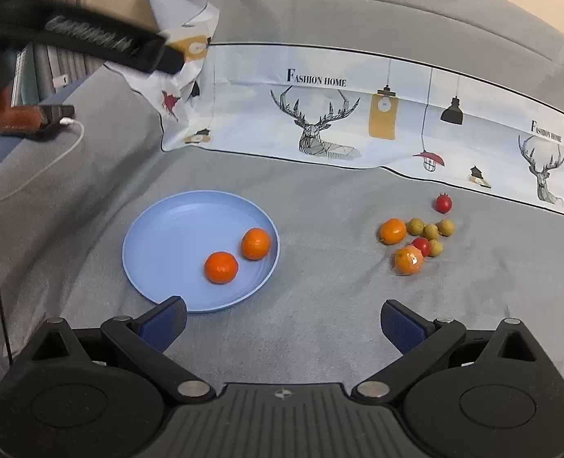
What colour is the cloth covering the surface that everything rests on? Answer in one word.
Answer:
Grey
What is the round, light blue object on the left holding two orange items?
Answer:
It is a plate.
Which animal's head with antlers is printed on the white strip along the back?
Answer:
A deer's head with large antlers is printed on it.
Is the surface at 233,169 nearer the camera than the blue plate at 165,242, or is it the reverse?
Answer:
the blue plate at 165,242
